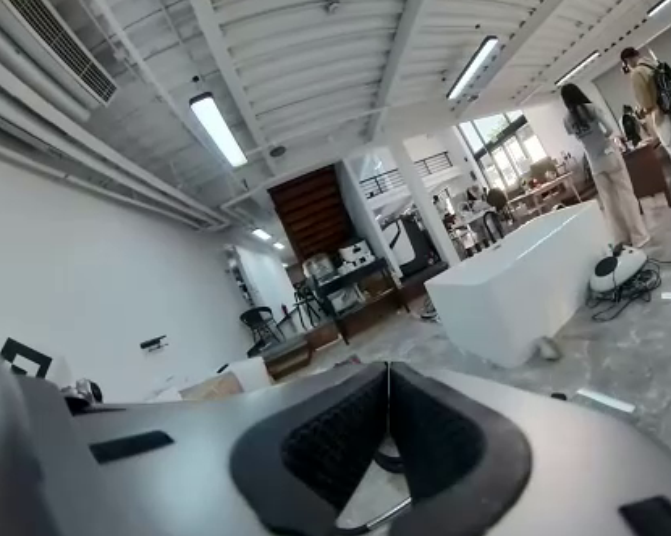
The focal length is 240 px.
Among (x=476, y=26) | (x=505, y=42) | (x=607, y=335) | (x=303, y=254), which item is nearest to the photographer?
(x=607, y=335)

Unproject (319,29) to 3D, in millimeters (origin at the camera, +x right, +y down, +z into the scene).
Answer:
(-254, -2073, 1618)

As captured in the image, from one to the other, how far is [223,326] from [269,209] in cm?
235.8

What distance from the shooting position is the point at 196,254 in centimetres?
383.6

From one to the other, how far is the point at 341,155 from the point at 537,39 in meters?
3.77

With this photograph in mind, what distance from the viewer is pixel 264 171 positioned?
381.0cm

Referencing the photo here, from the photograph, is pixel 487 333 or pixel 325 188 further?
pixel 325 188

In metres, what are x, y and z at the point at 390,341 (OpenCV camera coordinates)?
(0.590, 0.829, 2.637)

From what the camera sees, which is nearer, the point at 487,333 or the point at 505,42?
the point at 487,333

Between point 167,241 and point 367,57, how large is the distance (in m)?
3.38

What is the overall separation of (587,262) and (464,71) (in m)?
2.74

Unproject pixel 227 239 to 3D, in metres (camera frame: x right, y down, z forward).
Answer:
(-2.450, -0.599, 5.451)

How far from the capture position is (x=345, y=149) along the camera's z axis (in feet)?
12.46

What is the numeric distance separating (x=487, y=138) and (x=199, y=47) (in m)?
5.86

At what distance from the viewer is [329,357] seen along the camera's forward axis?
10.352 feet

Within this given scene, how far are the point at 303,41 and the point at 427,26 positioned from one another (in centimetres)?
136.1

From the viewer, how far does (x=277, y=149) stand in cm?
275.4

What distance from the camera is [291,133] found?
2997mm

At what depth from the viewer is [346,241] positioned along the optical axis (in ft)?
17.79

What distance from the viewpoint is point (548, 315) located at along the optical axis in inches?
44.39

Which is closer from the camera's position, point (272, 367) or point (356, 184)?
point (272, 367)

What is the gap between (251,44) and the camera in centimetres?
157.5

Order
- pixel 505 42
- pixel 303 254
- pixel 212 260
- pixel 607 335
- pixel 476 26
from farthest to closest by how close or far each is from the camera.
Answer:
pixel 303 254
pixel 212 260
pixel 505 42
pixel 476 26
pixel 607 335
